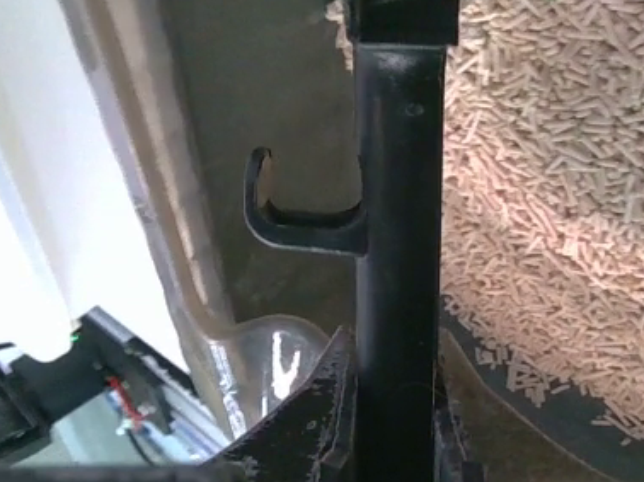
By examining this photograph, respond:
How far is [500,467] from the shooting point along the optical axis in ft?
0.26

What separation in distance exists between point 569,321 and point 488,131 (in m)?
0.06

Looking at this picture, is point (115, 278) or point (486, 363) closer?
point (486, 363)

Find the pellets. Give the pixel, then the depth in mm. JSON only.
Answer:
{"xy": [622, 247], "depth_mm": 142}

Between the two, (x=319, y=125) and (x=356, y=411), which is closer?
(x=356, y=411)

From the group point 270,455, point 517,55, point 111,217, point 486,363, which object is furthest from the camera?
point 111,217

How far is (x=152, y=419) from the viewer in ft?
1.95

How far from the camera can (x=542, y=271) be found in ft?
0.56

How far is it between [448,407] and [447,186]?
0.09 metres

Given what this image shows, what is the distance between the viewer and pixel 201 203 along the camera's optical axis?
0.610 feet

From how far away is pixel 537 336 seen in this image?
0.632 ft

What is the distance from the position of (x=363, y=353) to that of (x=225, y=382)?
10.2cm

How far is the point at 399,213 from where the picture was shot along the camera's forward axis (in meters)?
0.09

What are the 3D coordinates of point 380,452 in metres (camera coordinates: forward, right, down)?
(0.098, 0.009, 0.032)

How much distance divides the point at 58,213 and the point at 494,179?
0.17 metres

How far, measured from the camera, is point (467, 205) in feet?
0.58

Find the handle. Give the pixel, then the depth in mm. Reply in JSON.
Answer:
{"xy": [397, 196], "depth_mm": 90}

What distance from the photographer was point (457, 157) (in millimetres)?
171

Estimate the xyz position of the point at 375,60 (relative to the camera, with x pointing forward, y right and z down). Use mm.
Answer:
(84, 7, -23)
